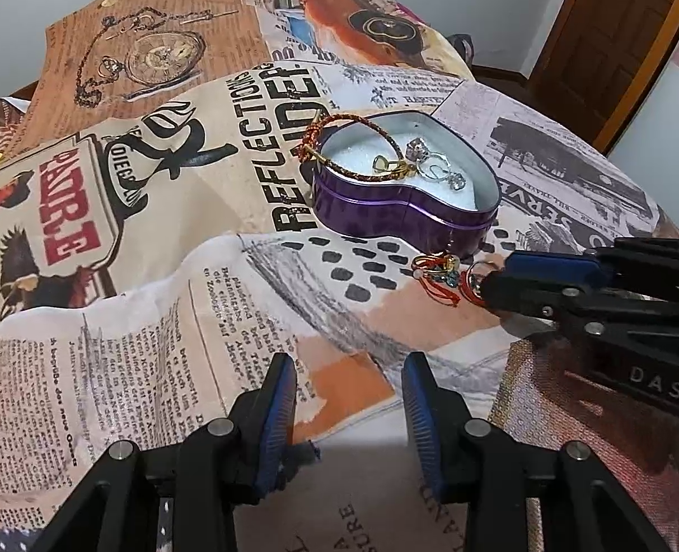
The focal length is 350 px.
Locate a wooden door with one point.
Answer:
(624, 11)

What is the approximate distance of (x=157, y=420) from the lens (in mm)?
117

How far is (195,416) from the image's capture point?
0.109m

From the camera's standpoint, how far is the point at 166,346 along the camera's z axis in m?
0.130

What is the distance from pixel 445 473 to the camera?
0.065m

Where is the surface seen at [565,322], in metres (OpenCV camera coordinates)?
(0.087, 0.018, 0.112)

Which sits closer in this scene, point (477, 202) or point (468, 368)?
point (468, 368)

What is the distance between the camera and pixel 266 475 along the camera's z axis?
70mm

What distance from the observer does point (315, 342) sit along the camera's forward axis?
0.136m

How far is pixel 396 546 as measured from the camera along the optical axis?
0.084 metres

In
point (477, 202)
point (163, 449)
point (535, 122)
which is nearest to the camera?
point (163, 449)

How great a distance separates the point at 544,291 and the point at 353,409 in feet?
0.305

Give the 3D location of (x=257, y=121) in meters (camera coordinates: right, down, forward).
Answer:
(-0.059, -0.111, 0.225)

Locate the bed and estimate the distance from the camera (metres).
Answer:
(136, 308), 0.148 metres

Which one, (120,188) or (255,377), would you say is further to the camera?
(120,188)

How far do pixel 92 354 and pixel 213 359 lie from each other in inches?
2.70

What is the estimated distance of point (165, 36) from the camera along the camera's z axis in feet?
1.314

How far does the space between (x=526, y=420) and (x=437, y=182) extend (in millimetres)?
130

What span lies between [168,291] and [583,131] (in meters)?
2.148
